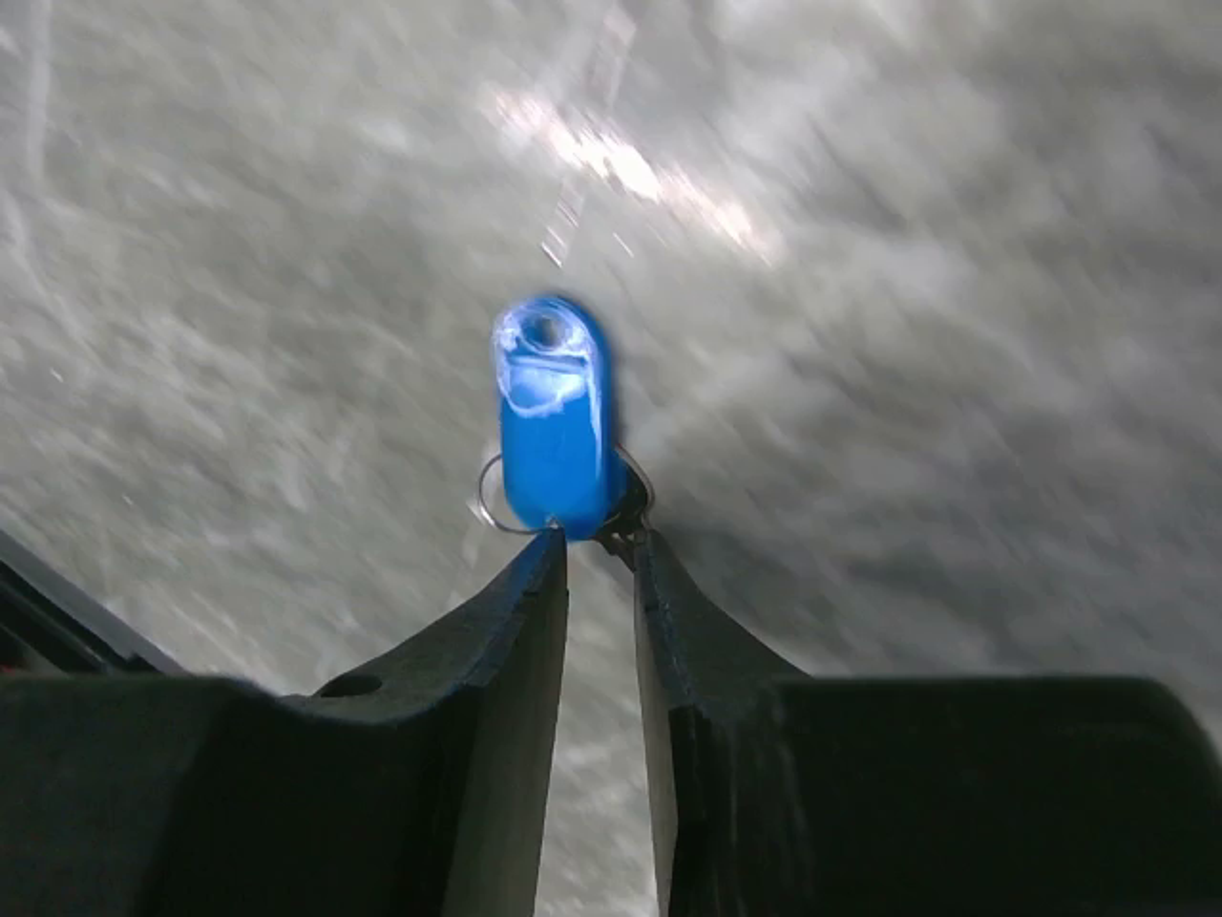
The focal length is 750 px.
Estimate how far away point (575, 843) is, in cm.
22.2
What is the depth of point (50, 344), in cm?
22.1
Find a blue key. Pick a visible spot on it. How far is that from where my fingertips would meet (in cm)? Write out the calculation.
Where the fingertips would meet: at (598, 548), depth ≈ 14.9 cm
Blue key: at (566, 472), depth ≈ 14.2 cm
Forward = object depth - fingertip depth = 14.2 - 14.9 = -0.7 cm
Right of the fingertips ≈ -0.6 cm
Down from the fingertips ≈ -1.5 cm
Total distance = √(forward² + right² + down²) = √((-0.7)² + (-0.6)² + (-1.5)²) = 1.8 cm
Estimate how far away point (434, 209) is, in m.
0.138
